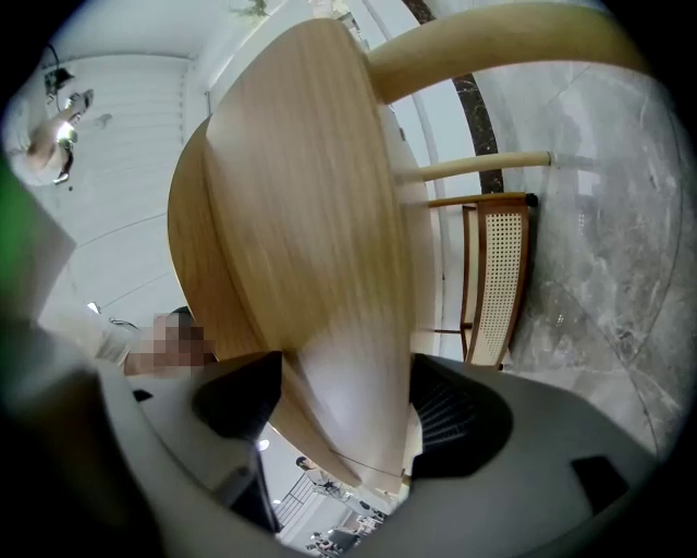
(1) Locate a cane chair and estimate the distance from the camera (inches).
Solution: (496, 278), 14.8 inches
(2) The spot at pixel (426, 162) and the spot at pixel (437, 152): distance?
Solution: Approx. 2.5 inches
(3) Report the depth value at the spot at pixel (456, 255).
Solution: Approx. 25.9 inches
